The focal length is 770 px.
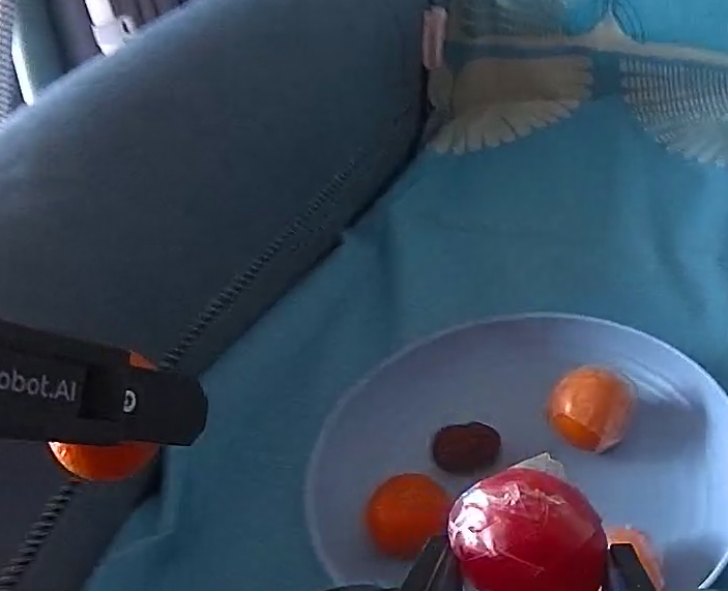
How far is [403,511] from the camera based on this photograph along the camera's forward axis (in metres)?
0.316

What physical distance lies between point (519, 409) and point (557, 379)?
2.6 centimetres

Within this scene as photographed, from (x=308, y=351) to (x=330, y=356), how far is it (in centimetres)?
1.7

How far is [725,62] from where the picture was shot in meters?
0.571

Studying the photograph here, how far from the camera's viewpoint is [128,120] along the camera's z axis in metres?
0.432

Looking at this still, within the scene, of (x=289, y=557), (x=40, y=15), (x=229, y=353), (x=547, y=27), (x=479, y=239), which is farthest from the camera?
(x=40, y=15)

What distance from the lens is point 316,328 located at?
470mm

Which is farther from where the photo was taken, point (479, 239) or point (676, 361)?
point (479, 239)

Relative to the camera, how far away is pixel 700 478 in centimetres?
30.6

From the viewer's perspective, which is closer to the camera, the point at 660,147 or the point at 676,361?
the point at 676,361

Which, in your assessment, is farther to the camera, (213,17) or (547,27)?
(547,27)

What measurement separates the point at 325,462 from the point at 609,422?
13.0 centimetres

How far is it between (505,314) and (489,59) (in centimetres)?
31.6

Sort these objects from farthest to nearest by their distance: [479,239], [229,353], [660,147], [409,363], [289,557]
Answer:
[660,147], [479,239], [229,353], [409,363], [289,557]

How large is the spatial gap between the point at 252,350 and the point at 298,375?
37mm

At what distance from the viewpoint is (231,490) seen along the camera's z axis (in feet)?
1.218

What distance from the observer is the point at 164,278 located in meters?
0.415

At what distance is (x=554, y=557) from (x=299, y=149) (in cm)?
42.5

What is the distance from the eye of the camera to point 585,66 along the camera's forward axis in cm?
63.3

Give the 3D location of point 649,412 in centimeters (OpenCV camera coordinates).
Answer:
(13.4, 5.5, 34.5)

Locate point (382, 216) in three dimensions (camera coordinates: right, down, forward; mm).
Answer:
(12, -56, 551)

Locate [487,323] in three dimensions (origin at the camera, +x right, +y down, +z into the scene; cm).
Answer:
(6.4, 1.4, 39.8)

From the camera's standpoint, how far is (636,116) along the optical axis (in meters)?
0.597
